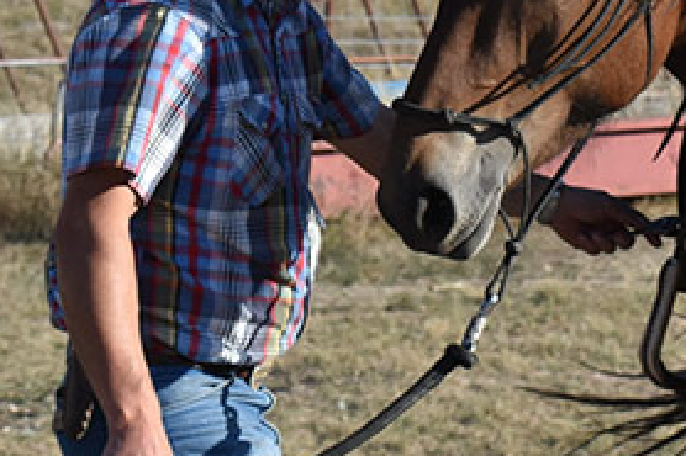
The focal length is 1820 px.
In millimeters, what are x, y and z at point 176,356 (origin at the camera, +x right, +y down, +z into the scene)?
(-233, 180, 2578)

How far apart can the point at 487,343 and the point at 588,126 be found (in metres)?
4.68

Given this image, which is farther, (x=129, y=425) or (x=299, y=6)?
(x=299, y=6)

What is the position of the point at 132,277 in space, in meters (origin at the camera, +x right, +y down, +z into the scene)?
(-0.26, 0.06, 2.32)

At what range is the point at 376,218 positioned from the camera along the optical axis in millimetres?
9416

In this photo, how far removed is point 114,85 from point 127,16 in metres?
0.10

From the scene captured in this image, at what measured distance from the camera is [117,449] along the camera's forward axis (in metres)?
2.30

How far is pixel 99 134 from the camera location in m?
2.34

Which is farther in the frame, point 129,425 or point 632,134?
point 632,134

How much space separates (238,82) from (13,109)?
35.7ft

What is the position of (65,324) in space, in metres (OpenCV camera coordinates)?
(-0.37, 0.13, 2.49)

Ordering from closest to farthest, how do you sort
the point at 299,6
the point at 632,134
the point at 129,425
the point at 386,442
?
the point at 129,425 → the point at 299,6 → the point at 386,442 → the point at 632,134

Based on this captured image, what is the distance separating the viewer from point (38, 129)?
10.3 metres

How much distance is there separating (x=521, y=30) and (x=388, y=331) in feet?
16.5

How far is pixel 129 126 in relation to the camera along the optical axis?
2335 millimetres

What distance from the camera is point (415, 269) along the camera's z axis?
8.64m

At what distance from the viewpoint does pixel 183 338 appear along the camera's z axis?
255 centimetres

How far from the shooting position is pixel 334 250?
8.94 metres

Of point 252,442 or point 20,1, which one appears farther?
point 20,1

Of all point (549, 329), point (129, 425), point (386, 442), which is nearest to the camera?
point (129, 425)

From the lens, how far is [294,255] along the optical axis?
262 centimetres

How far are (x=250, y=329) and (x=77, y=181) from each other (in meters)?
0.38

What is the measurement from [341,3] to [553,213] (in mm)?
13617
